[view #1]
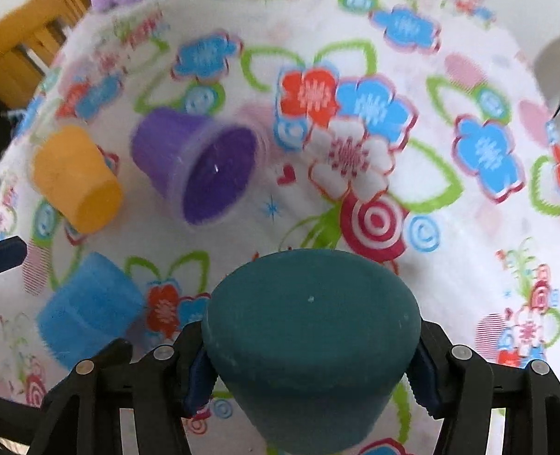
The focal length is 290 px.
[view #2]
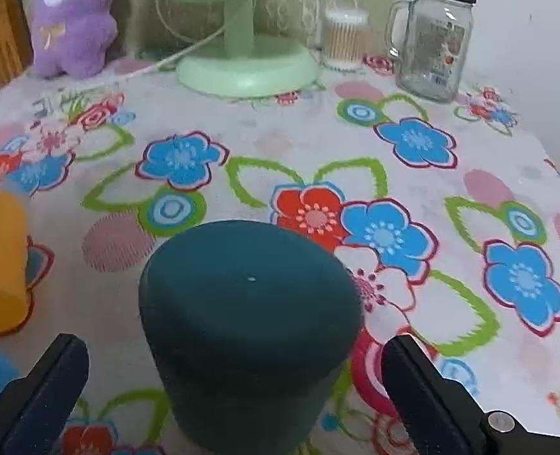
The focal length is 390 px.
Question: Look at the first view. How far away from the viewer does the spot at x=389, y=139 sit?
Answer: ~8in

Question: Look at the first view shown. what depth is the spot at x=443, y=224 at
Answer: ~7in

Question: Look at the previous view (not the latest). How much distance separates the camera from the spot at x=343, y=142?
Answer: ~8in

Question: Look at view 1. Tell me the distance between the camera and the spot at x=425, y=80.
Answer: ~9in

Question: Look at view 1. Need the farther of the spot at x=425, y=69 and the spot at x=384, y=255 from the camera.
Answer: the spot at x=425, y=69

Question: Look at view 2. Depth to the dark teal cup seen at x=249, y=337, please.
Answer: ~4in

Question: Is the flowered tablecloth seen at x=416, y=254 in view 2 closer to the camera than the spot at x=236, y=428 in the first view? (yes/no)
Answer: no

